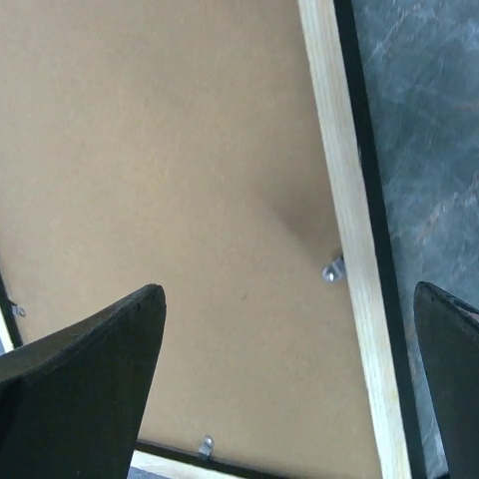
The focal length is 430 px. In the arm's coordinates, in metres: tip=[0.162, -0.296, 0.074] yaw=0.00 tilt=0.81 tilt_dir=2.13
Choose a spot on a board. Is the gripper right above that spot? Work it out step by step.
Board: pixel (132, 105)
Where the gripper would land: (339, 262)
Gap right in the picture ≈ -0.124 m
Gap up in the picture ≈ 0.072 m
Picture right, in the arm's axes = (cos(yaw), sin(yaw)) = (cos(0.00), sin(0.00)) = (1.000, 0.000)
Picture up, in the arm's axes = (-sin(yaw), cos(yaw)) = (0.000, 1.000)
Move = gap right × picture right + gap up × picture up = -0.124 × (1.000, 0.000) + 0.072 × (0.000, 1.000) = (-0.124, 0.072) m
Target = tip + move = (0.162, -0.296) + (-0.124, 0.072) = (0.038, -0.224) m
Length of the move = √((-0.124)² + 0.072²) = 0.143 m
Lined up (within 0.02 m)? 0.143 ≥ 0.02, so no
